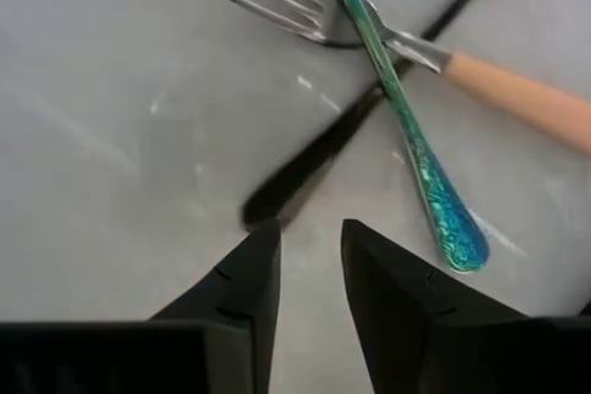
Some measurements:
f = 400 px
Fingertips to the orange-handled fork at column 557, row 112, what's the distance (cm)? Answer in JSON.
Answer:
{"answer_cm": 12.5}
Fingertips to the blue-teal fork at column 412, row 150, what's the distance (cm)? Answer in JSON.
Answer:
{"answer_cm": 7.7}
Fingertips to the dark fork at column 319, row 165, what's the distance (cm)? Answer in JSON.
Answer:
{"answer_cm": 6.1}
